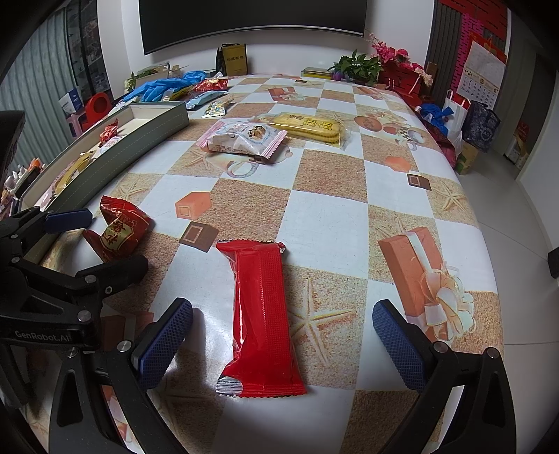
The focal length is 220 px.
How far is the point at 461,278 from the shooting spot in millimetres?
117

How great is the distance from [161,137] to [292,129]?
164mm

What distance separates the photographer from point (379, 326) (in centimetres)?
9.8

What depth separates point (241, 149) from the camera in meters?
0.186

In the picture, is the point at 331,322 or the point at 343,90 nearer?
the point at 331,322

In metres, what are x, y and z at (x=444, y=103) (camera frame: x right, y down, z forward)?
(1.097, -0.915, 0.929)

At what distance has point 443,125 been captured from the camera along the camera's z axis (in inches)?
36.49

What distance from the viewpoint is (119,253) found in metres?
0.115

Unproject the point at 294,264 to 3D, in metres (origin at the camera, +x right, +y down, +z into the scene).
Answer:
(0.008, 0.015, 0.129)

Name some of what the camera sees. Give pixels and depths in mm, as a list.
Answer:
- yellow biscuit pack (309, 127): 207 mm
- pink-edged white packet (244, 138): 178 mm
- long flat red wrapper (260, 314): 94 mm
- table (324, 223): 147 mm

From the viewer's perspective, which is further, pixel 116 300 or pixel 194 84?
pixel 194 84

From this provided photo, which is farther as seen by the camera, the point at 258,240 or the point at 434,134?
the point at 434,134

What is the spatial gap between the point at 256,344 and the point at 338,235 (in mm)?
88

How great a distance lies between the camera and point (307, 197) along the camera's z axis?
0.162 meters

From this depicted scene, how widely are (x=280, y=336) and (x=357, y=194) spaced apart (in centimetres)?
12.5

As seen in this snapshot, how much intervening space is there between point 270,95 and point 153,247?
31.6 centimetres

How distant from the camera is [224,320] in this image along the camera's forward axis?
10.8 centimetres

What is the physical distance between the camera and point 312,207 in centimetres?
15.6
